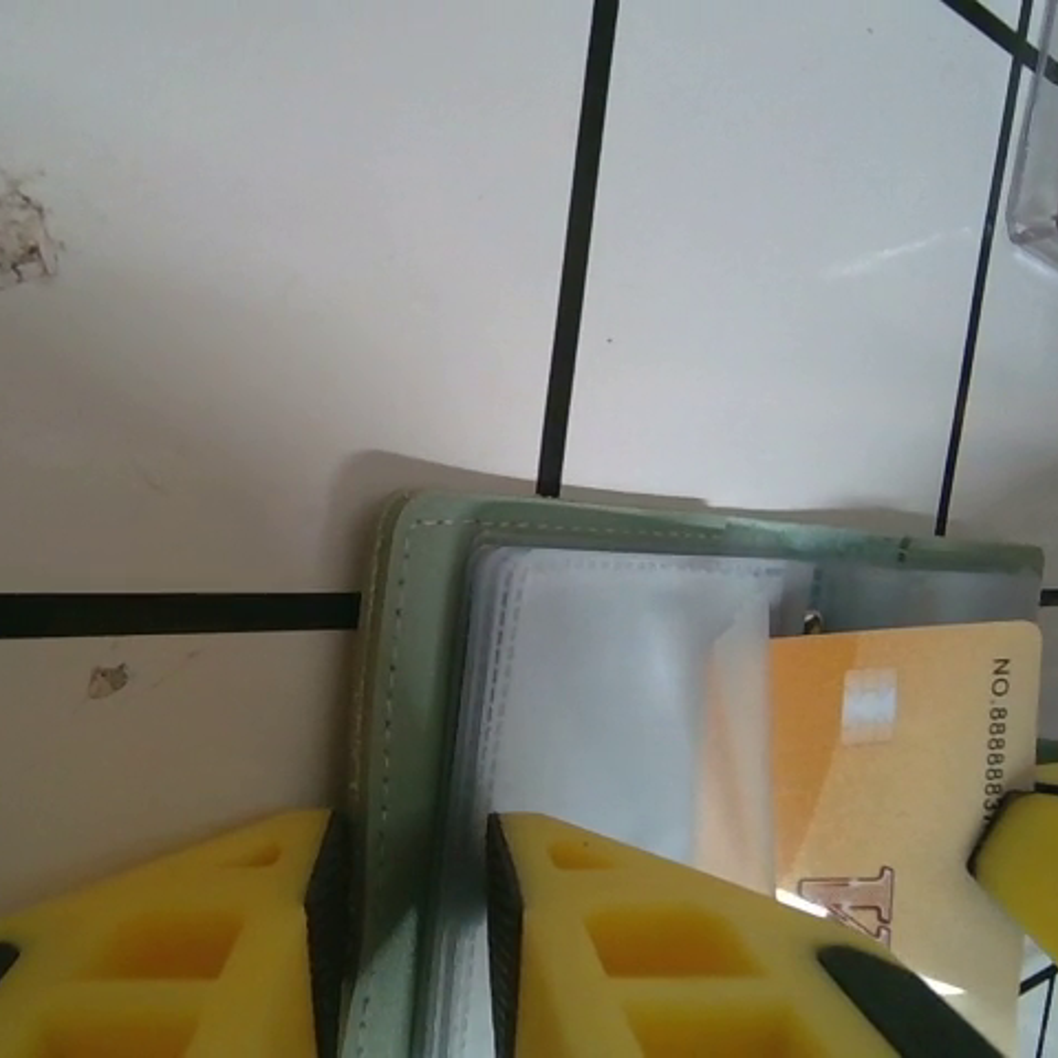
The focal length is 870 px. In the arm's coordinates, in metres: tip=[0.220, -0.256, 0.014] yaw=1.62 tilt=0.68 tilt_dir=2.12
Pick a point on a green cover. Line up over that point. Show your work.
Green cover: pixel (413, 596)
Going straight down, the gripper lands at: (416, 851)
Offset right in the image ≈ -0.001 m
Offset up in the image ≈ 0.028 m
Image right, in the arm's axes = (cos(yaw), sin(yaw)) = (cos(1.62), sin(1.62)) = (-0.049, 0.999)
Image up, in the arm's axes = (-sin(yaw), cos(yaw)) = (-0.999, -0.049)
Move = offset right × image right + offset up × image up = -0.001 × (-0.049, 0.999) + 0.028 × (-0.999, -0.049) = (-0.028, -0.002) m
New position = tip + move = (0.220, -0.256) + (-0.028, -0.002) = (0.192, -0.258) m
Distance to move = √((-0.028)² + (-0.002)²) = 0.028 m
Lined up already (within 0.02 m)? 0.028 ≥ 0.02, so no
